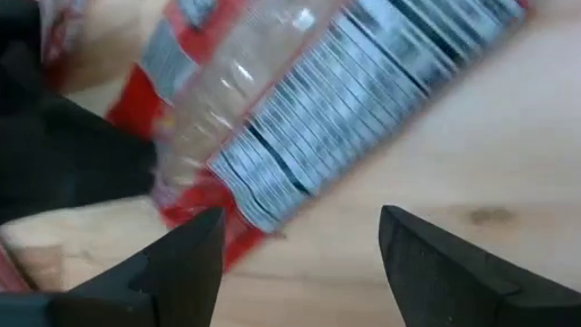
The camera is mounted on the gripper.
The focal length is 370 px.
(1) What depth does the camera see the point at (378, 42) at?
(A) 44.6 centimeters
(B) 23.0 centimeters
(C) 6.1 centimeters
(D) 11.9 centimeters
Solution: (D) 11.9 centimeters
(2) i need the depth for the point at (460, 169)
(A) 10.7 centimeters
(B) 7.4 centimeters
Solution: (A) 10.7 centimeters
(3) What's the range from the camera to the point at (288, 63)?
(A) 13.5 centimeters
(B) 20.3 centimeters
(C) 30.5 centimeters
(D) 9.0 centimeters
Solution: (A) 13.5 centimeters
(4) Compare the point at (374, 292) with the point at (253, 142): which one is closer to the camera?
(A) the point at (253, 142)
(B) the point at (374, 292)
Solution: (B) the point at (374, 292)
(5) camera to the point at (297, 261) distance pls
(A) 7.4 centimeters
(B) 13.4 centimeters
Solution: (B) 13.4 centimeters
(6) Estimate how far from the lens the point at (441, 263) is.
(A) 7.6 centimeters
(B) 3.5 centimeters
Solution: (A) 7.6 centimeters
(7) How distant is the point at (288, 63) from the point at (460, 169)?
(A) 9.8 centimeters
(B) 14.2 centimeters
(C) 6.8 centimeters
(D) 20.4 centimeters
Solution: (C) 6.8 centimeters
